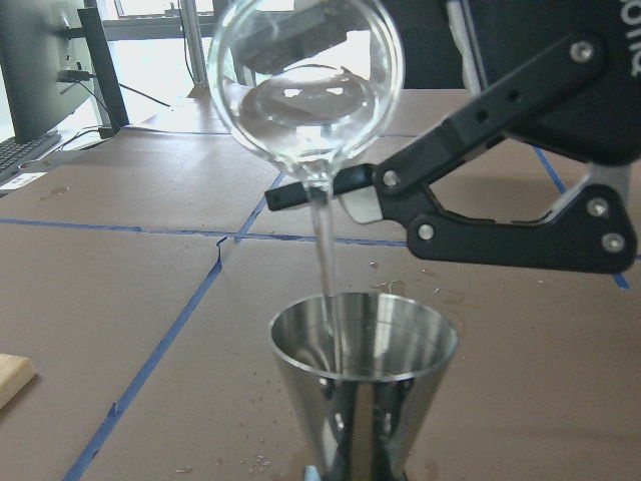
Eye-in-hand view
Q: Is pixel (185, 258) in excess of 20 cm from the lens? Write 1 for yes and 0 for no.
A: 1
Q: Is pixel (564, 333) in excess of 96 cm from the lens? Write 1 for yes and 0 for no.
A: 0
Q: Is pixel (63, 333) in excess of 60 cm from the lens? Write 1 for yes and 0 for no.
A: 0
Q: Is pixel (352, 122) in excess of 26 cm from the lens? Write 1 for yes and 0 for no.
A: 0
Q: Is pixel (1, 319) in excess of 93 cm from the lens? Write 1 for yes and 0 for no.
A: 0
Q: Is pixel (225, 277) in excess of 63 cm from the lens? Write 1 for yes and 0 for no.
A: 0
